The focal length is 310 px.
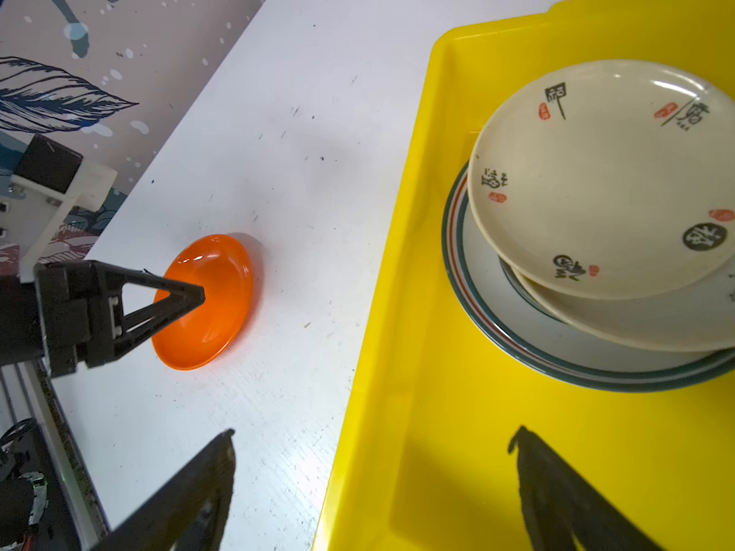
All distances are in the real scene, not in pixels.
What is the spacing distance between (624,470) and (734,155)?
0.612ft

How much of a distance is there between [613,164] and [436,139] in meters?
0.116

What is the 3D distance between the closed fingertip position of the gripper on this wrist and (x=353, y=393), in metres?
0.086

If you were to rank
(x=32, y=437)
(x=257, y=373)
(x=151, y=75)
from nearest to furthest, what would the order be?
(x=257, y=373)
(x=32, y=437)
(x=151, y=75)

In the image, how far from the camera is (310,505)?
0.879 ft

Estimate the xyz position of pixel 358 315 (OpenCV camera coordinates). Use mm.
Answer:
(-8, 36, 302)

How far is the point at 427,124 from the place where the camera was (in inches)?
8.43

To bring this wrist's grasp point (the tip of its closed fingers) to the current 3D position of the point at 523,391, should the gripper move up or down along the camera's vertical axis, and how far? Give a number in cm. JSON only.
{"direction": "down", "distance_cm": 3.2}

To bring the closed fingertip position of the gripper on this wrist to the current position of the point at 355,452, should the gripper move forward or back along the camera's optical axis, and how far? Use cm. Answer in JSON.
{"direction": "forward", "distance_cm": 7.6}

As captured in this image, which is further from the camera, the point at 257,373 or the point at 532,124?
the point at 257,373

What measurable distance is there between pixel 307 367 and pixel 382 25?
422 millimetres

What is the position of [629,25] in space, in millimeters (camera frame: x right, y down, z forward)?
(168, -150, 191)

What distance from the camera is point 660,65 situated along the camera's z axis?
0.609ft

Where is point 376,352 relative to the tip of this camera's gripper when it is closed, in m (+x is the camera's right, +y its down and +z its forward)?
(0.004, -0.007, 0.087)

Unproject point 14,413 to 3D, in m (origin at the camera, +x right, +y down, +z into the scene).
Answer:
(-0.502, 0.184, 0.460)

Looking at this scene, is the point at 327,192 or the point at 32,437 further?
the point at 32,437

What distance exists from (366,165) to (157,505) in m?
0.331

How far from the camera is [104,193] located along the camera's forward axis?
0.792ft

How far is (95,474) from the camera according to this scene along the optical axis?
1.220 ft

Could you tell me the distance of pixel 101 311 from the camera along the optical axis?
0.724 feet

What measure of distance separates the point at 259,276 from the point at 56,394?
14.81 inches

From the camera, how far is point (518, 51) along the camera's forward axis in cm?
22.2

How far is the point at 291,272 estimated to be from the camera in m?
0.350

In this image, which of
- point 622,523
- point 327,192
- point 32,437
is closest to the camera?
point 622,523

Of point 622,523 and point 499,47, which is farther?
point 499,47

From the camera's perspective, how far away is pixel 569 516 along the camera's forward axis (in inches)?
2.68

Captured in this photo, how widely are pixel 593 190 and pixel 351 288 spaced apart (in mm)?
211
